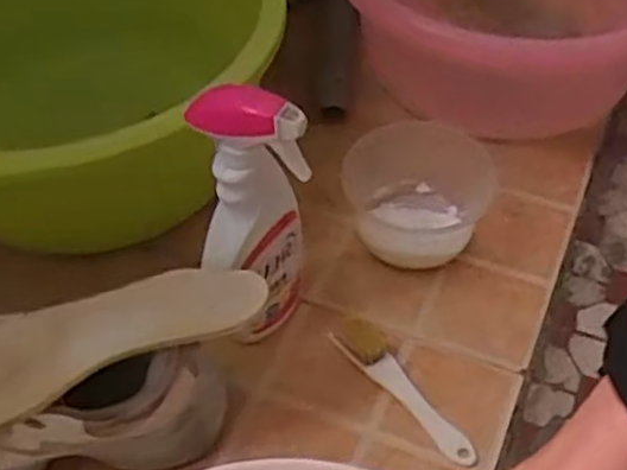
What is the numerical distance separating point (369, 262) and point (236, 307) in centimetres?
23.7

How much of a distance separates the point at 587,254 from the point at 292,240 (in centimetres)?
29.6

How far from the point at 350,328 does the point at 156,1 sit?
1.311 ft

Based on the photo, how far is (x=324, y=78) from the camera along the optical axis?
3.562ft

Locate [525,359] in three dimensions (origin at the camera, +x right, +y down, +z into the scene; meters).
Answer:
(0.184, 0.107, 0.705)

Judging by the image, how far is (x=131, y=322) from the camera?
0.568 m

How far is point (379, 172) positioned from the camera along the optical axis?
2.607ft

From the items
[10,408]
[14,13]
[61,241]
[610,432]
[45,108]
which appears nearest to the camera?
[610,432]

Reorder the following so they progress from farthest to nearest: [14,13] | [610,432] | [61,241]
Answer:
[14,13] → [61,241] → [610,432]

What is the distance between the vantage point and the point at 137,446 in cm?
61.9

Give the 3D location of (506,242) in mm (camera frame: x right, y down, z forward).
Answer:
(184, 7, 781)

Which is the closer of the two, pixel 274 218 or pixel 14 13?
pixel 274 218

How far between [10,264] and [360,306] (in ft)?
1.055

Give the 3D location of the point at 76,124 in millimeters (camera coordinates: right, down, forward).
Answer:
(-301, -141, 1066)

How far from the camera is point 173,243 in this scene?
0.769m

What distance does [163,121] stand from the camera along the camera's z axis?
615mm

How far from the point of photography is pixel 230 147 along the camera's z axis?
22.08 inches

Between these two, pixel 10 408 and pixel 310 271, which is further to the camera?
pixel 310 271

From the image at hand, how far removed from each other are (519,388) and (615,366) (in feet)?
1.050

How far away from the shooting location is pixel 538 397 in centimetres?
68.0

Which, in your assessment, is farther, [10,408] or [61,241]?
[61,241]

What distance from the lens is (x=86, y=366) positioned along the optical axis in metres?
0.548

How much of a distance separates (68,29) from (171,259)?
1.011ft
